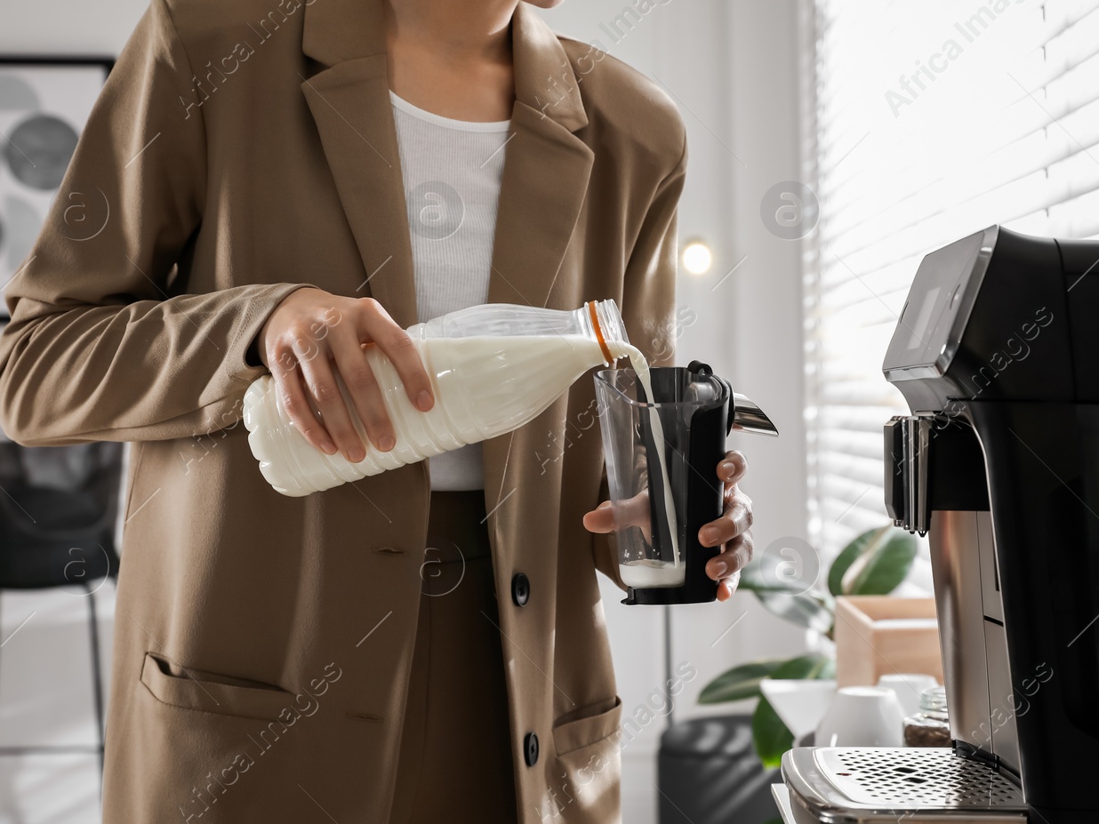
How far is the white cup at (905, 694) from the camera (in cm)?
129.6
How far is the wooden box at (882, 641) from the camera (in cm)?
144.0
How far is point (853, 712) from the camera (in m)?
1.168
